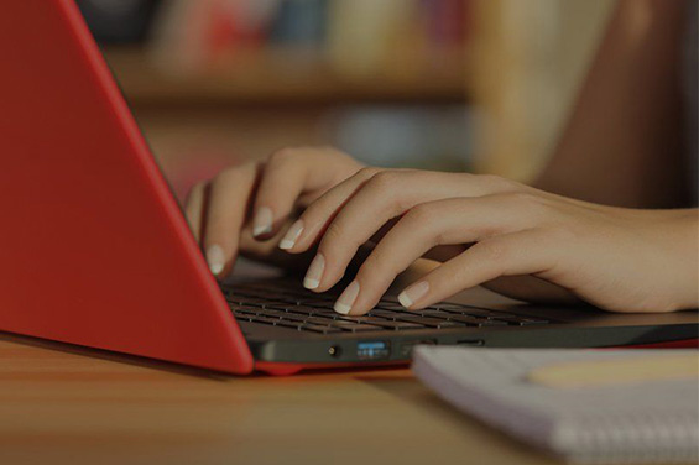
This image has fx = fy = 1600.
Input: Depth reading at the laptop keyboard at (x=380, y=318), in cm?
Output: Approx. 60.9 centimetres.
